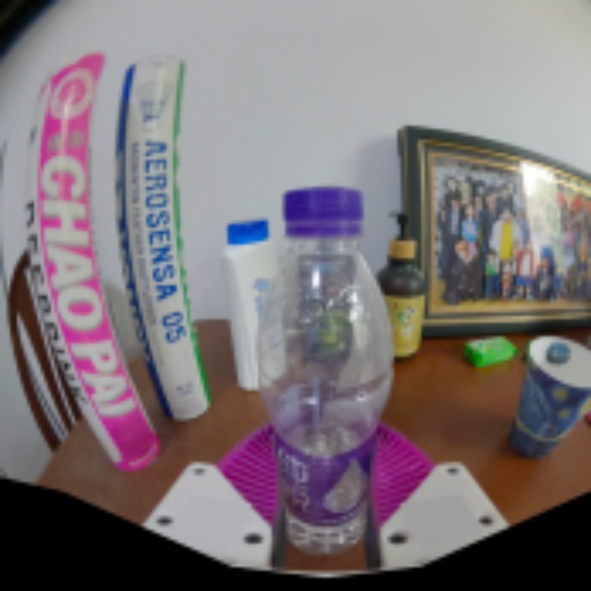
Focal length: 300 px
The small green block near <490, 351> is at a depth of 35.8 cm.
Judging by eye, the spot at <412, 412> is 29.7 cm from the camera.
From where the picture was taken, the spot at <127, 174> is about 21.3 cm away.
The small green block near <490, 351> and the table near <473, 422> are 14.3 cm apart.
The straight-line distance between the cup near <558, 385> and the spot at <127, 174> is 40.3 cm.
